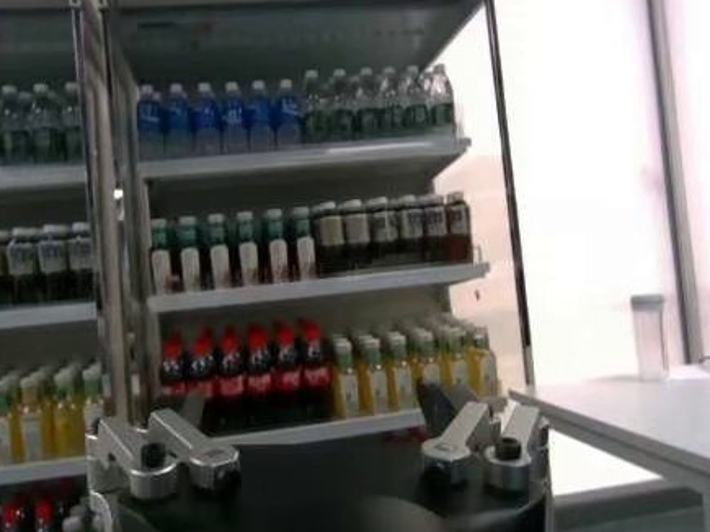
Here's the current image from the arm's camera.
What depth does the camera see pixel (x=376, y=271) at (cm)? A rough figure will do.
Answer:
141cm.
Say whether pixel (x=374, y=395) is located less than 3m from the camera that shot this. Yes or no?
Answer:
Yes.
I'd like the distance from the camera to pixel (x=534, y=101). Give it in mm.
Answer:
2104mm.
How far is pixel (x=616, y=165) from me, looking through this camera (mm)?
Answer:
2175mm.
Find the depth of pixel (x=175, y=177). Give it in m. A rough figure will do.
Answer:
1.33m.
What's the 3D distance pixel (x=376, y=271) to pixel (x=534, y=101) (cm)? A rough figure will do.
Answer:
112cm.
